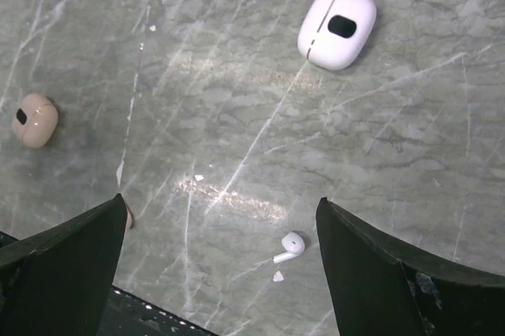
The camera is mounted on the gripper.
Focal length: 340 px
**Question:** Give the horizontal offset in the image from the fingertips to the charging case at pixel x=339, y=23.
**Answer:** 7.6 cm right

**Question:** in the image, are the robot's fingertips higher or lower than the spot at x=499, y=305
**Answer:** higher

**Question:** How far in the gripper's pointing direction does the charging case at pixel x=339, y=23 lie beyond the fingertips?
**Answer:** ~13.9 cm

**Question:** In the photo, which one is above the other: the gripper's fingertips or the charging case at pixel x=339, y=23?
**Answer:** the charging case at pixel x=339, y=23

